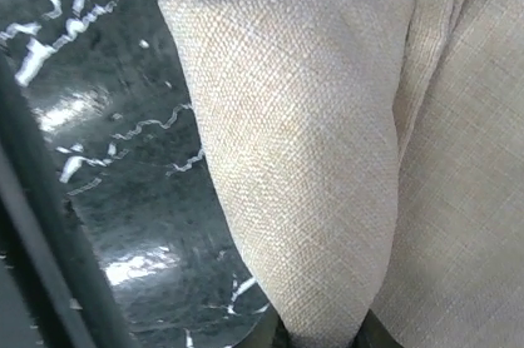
How far left or right should I steer the arm to line up with the cloth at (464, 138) in inches? Just the number. Use signs: + is right. 1.5
How far must you still advance to be level with the cloth in inches? Just the number. 0.9
